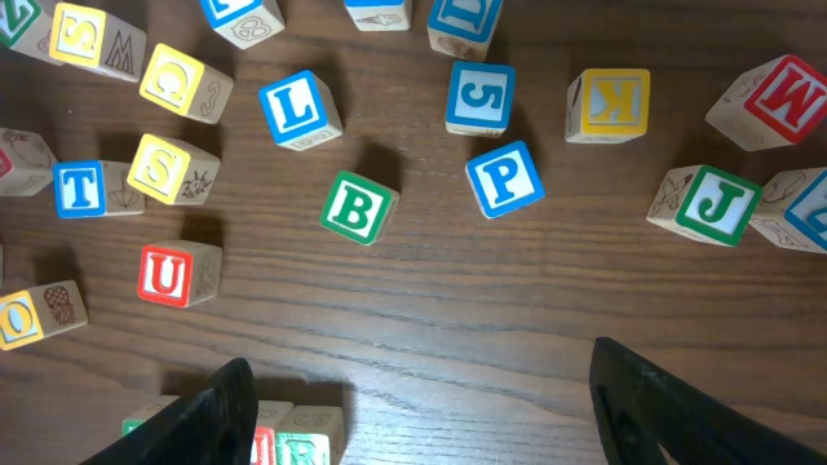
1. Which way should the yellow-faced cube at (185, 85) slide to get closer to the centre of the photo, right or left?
Right.
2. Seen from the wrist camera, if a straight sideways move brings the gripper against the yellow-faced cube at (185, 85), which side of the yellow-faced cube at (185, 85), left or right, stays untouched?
Left.
